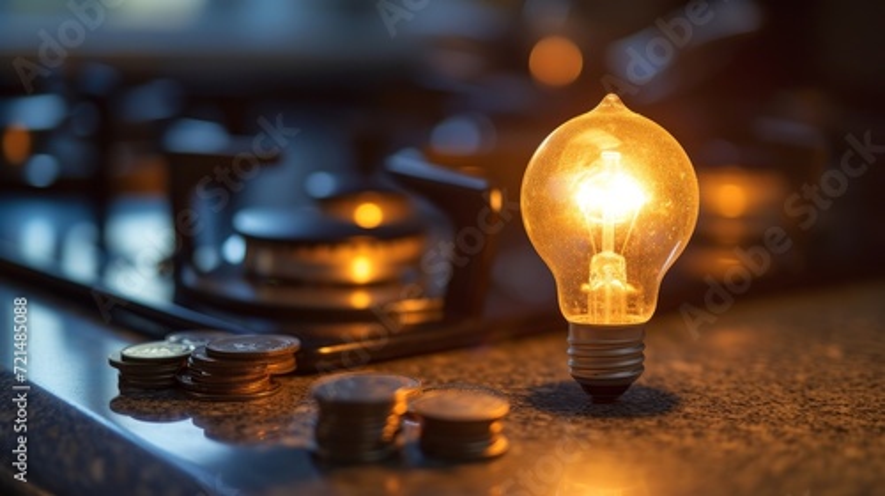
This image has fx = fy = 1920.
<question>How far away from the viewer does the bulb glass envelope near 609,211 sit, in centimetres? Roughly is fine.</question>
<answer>63</answer>
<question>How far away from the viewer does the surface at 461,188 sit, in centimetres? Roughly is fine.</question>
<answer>73</answer>
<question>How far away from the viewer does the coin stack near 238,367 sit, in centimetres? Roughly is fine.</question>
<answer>64</answer>
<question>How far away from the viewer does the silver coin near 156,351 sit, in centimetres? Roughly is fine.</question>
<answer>66</answer>
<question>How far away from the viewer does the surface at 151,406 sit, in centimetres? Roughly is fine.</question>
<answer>63</answer>
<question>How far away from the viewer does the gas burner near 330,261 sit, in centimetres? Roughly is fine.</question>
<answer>76</answer>
